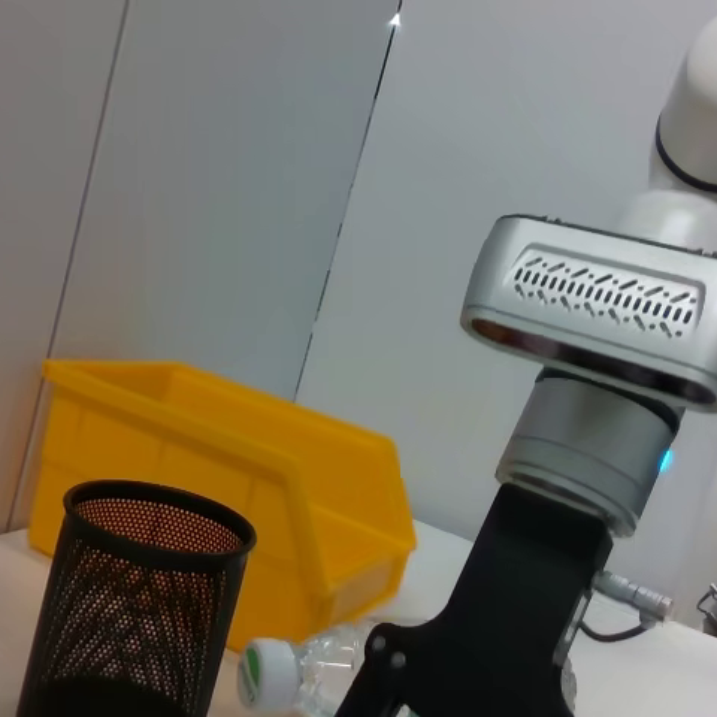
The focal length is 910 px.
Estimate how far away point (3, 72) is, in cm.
48.3
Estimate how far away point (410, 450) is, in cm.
91.3
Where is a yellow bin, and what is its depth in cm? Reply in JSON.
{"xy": [275, 480], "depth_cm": 48.1}
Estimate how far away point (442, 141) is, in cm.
89.8
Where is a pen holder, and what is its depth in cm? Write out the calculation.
Location: (133, 613)
Endpoints: (45, 591), (227, 631)
Apparent size = √((227 − 45)² + (631 − 591)²) = 186 px
Real size ≈ 7.5 cm
Distance from the camera = focal length × real size ÷ apparent size = 910 × 7.5 ÷ 186 = 36.7 cm
